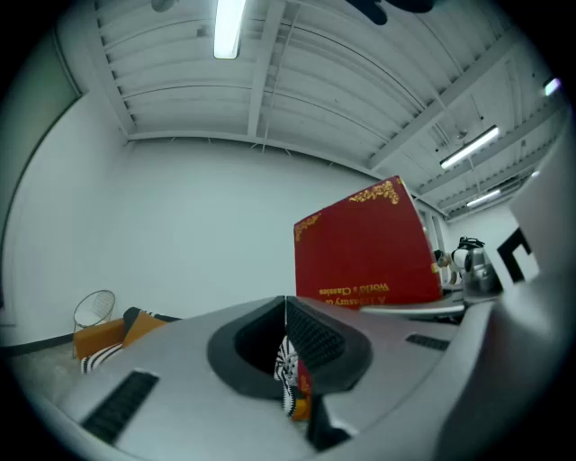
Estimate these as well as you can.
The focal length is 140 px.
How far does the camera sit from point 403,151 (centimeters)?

164.6

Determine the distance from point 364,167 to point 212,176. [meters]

2.218

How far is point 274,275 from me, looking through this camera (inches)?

49.5

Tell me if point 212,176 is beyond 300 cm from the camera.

no

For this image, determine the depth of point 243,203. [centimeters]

138.5

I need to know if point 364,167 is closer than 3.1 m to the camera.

yes

